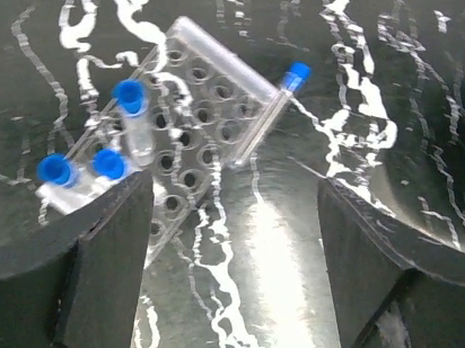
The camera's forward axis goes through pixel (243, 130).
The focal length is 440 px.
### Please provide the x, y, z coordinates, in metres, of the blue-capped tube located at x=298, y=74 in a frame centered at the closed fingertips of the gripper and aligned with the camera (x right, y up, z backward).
(0.040, 0.057, -0.152)

